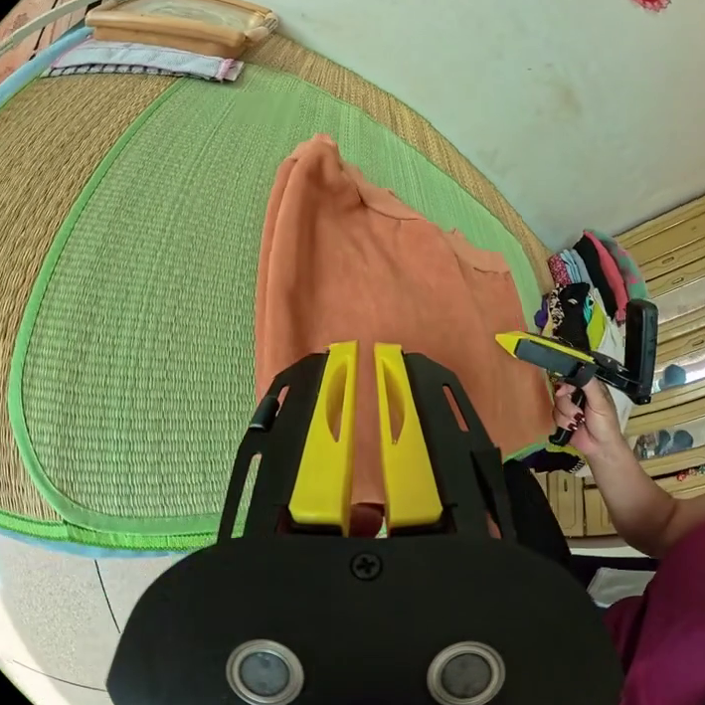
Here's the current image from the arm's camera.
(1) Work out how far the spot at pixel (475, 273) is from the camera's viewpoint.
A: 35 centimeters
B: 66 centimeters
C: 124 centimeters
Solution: B
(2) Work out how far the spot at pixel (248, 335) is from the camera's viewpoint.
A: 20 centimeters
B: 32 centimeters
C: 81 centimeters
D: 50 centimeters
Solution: B
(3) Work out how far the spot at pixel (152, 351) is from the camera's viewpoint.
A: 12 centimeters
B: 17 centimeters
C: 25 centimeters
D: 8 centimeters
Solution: C
